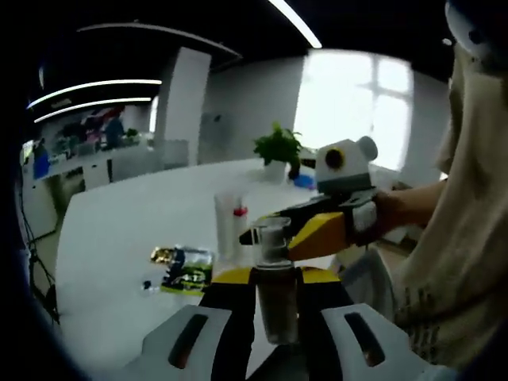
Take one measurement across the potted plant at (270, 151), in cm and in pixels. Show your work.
Actual span: about 31.7 cm
Edge pixels: (254, 151), (299, 151)
Span in pixels = 299 - 254 = 45 px
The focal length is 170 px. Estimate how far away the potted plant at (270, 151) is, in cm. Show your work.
Distance = focal length * actual span / span in pixels = 170 * 31.7 / 45 = 119.8 cm
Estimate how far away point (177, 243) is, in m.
0.423
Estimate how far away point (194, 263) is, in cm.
36.6
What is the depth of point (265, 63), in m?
2.343
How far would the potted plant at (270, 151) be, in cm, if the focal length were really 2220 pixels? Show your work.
Distance = focal length * actual span / span in pixels = 2220 * 31.7 / 45 = 1563.9 cm
